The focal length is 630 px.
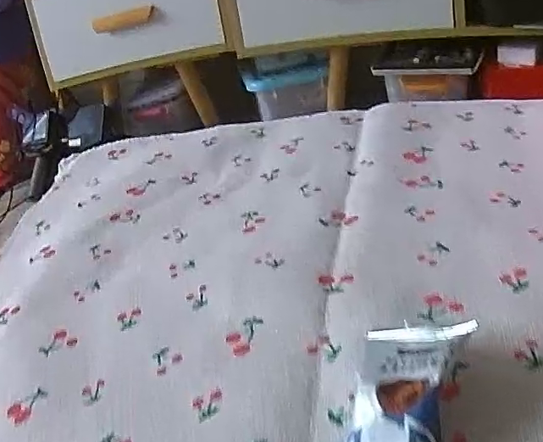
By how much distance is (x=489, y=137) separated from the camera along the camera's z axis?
12.67 inches

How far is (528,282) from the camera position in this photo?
21.3 centimetres

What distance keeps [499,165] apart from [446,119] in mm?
64

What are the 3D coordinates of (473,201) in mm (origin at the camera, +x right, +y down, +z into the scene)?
(88, -10, 268)

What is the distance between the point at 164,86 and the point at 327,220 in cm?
99.6

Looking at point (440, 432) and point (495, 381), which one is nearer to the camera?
point (440, 432)

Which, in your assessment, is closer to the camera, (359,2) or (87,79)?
(359,2)

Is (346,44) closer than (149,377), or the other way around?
(149,377)

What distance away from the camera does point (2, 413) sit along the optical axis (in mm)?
216

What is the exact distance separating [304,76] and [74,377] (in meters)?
0.978

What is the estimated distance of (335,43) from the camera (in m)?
1.062

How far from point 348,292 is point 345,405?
0.055 meters

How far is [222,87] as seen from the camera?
1.208 metres

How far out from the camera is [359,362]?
0.649 ft

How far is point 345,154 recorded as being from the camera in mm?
332

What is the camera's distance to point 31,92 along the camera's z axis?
4.225 feet

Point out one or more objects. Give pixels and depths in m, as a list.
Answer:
- white cloth (166, 310): 0.246 m
- blue-white packet (395, 429): 0.155 m

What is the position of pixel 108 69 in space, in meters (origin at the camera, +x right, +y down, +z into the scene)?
(-0.314, -0.292, 1.153)
